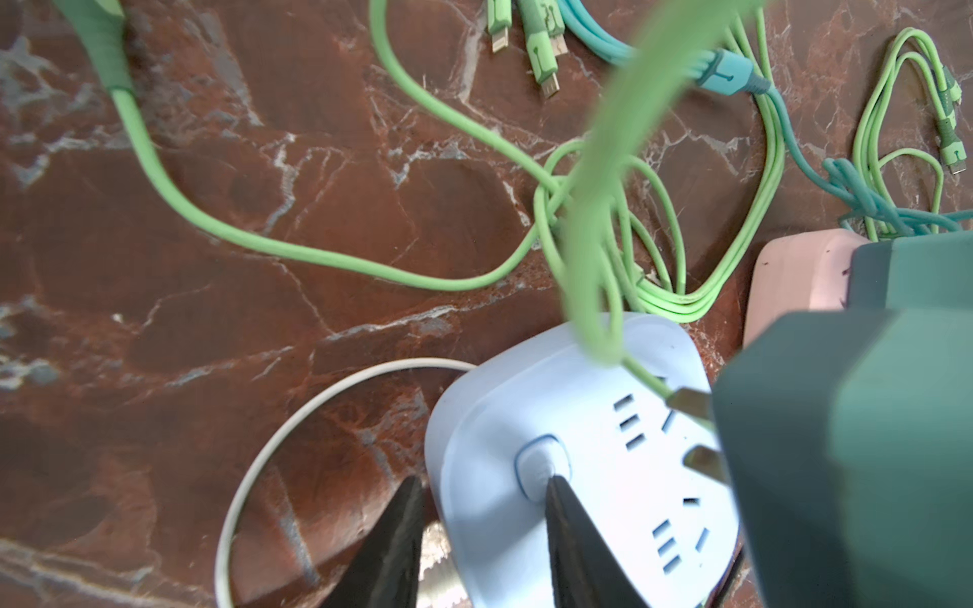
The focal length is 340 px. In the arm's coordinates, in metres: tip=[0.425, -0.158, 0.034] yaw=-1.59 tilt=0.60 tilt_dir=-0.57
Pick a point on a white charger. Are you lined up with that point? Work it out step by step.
White charger: pixel (542, 414)
Where the gripper would land, going straight down: (481, 499)
Gap right in the image ≈ 0.017 m
Gap up in the image ≈ 0.021 m
Image right, in the arm's axes = (cos(yaw), sin(yaw)) = (cos(-1.59), sin(-1.59)) = (-0.019, -1.000)
Image up, in the arm's axes = (-sin(yaw), cos(yaw)) = (1.000, -0.019)
Move = gap right · image right + gap up · image up = 0.017 · (-0.019, -1.000) + 0.021 · (1.000, -0.019) = (0.021, -0.017) m
Goal = tip + move = (0.425, -0.158) + (0.021, -0.017) = (0.446, -0.175) m
Length of the move = √(0.021² + (-0.017)²) = 0.027 m
Lined up (within 0.02 m)? 0.027 ≥ 0.02, so no
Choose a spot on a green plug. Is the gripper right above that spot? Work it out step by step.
Green plug: pixel (103, 36)
Where the gripper would land, going straight down: (481, 499)
Gap right in the image ≈ -0.091 m
Gap up in the image ≈ 0.111 m
Image right, in the arm's axes = (cos(yaw), sin(yaw)) = (cos(-1.59), sin(-1.59)) = (-0.019, -1.000)
Image up, in the arm's axes = (-sin(yaw), cos(yaw)) = (1.000, -0.019)
Move = gap right · image right + gap up · image up = -0.091 · (-0.019, -1.000) + 0.111 · (1.000, -0.019) = (0.113, 0.089) m
Goal = tip + move = (0.425, -0.158) + (0.113, 0.089) = (0.538, -0.069) m
Length of the move = √(0.113² + 0.089²) = 0.144 m
Lined up (within 0.02 m)? 0.144 ≥ 0.02, so no
